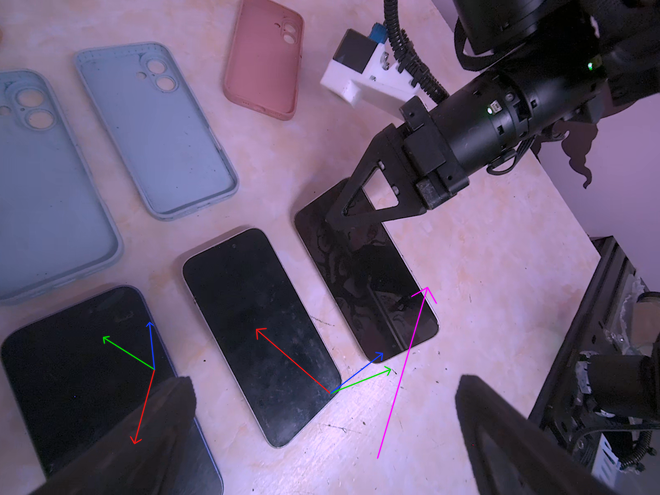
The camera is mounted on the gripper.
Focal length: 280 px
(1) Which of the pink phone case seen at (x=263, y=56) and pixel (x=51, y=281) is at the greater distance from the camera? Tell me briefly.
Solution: That's the pink phone case seen at (x=263, y=56).
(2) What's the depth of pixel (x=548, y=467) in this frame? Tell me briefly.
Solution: I'd estimate 2.6 inches.
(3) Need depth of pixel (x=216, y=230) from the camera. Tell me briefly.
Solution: The depth is 9.0 inches.
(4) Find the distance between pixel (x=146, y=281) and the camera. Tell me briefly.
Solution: 7.8 inches or so.
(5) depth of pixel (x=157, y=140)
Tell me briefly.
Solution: I'd estimate 8.9 inches.
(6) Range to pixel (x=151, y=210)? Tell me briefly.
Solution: About 8.2 inches.
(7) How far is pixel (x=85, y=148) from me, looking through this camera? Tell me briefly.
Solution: About 8.0 inches.
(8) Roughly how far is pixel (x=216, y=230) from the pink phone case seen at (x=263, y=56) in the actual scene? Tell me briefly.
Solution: Roughly 8.0 inches in a straight line.
